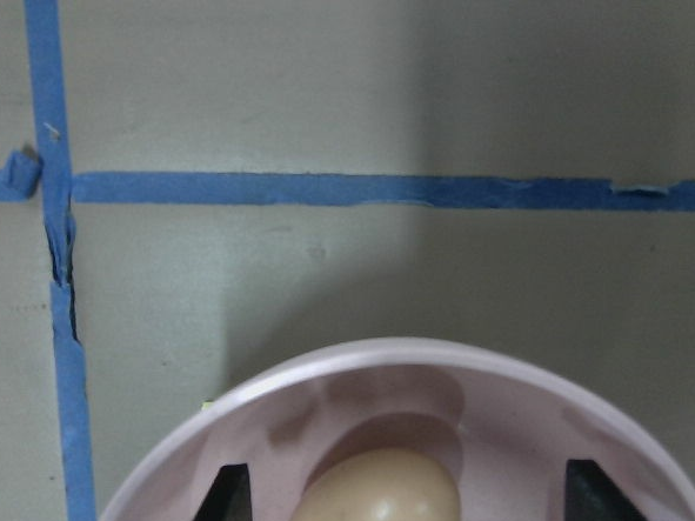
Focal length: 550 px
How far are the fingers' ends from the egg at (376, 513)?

1.6 cm

